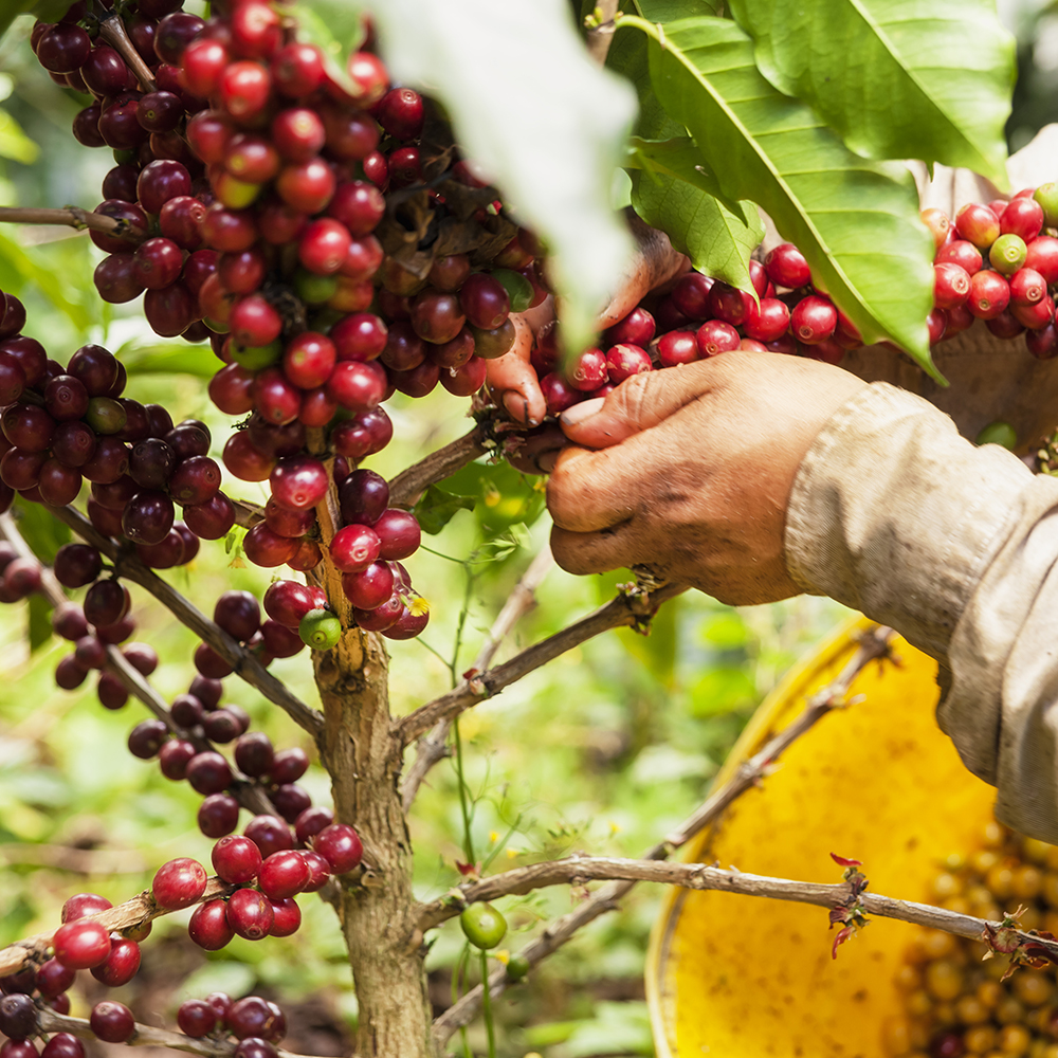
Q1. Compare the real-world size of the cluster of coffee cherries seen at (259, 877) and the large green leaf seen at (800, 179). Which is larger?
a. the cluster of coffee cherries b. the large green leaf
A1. b

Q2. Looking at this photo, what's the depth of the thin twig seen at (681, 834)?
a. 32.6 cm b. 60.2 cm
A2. b

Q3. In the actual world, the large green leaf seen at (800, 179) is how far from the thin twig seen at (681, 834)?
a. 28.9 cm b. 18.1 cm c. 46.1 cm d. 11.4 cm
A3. a

